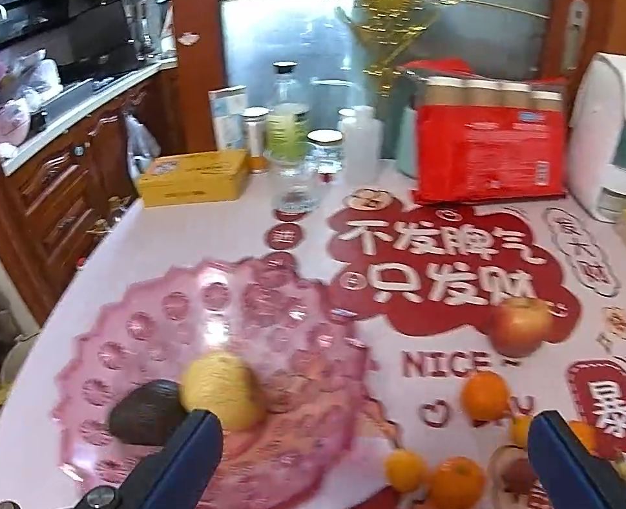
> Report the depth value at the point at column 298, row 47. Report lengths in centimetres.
About 67.8 centimetres.
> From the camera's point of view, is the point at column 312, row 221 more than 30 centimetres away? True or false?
True
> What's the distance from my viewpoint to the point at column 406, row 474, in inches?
10.2 inches.
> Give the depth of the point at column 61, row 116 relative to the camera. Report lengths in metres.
Its depth is about 1.294 metres.
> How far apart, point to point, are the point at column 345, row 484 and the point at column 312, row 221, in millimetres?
Roughly 381 millimetres.
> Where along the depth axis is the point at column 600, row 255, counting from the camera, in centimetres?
It's about 49.7 centimetres away.
